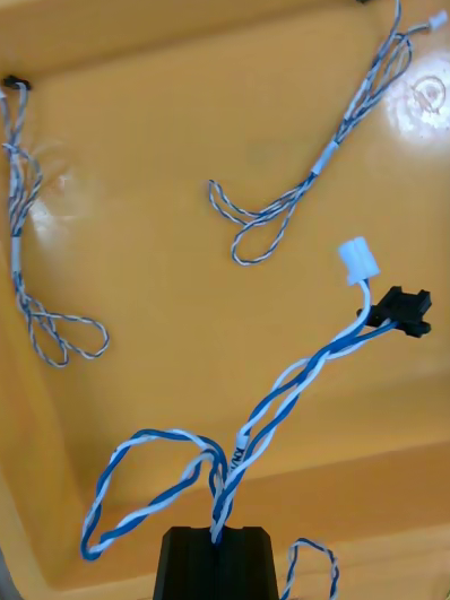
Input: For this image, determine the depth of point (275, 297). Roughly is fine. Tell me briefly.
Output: The picture puts point (275, 297) at a depth of 11 inches.
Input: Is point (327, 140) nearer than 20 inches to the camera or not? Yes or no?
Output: yes
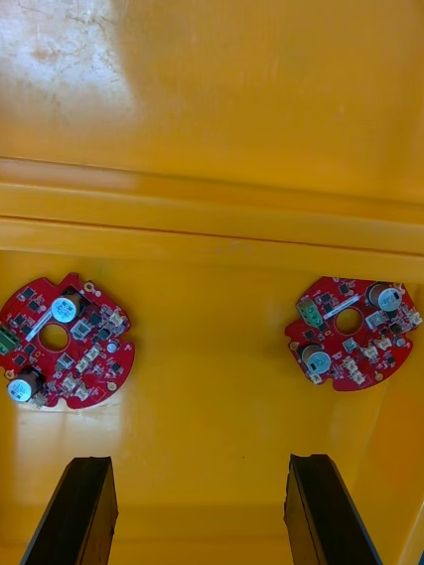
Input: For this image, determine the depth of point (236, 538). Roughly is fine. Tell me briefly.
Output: The picture puts point (236, 538) at a depth of 14 inches.
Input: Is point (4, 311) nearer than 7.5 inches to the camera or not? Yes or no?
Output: no
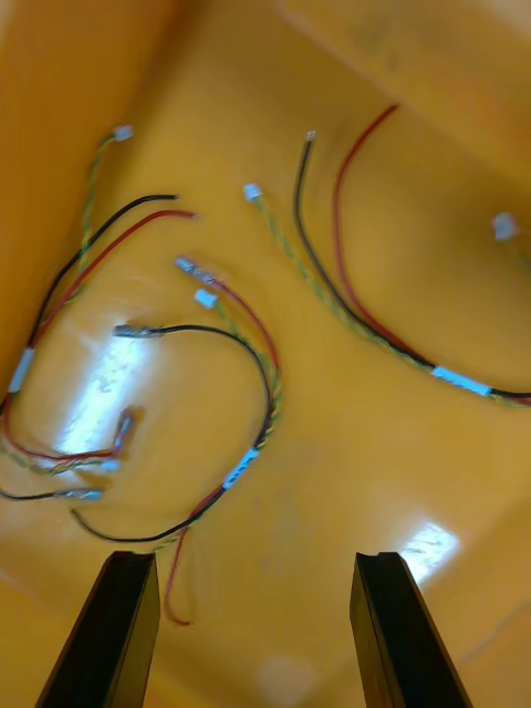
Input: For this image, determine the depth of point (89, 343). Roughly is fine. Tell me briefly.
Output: The picture puts point (89, 343) at a depth of 8 inches.
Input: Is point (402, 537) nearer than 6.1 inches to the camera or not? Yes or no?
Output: no
